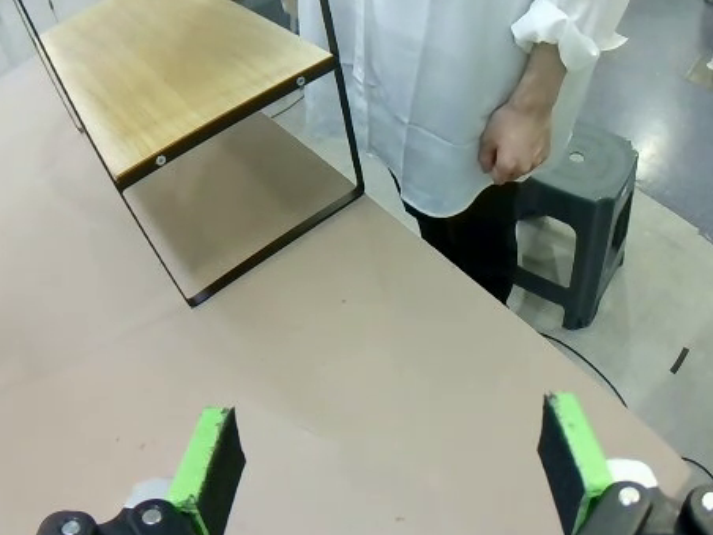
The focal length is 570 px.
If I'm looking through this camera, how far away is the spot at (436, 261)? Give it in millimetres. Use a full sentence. The estimated depth of the spot at (436, 261) from the camera is 506 millimetres.
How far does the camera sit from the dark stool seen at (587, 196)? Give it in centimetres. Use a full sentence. From the viewpoint of this photo, the dark stool seen at (587, 196) is 109.5 centimetres away.
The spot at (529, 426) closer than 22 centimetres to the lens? no
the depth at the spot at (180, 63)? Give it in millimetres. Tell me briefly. The spot at (180, 63) is at a depth of 481 millimetres.
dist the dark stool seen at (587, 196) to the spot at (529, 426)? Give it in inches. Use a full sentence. The actual distance between the dark stool seen at (587, 196) and the spot at (529, 426) is close to 32.4 inches.
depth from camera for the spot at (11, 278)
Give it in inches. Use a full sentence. The distance between the lens and the spot at (11, 278) is 22.6 inches.
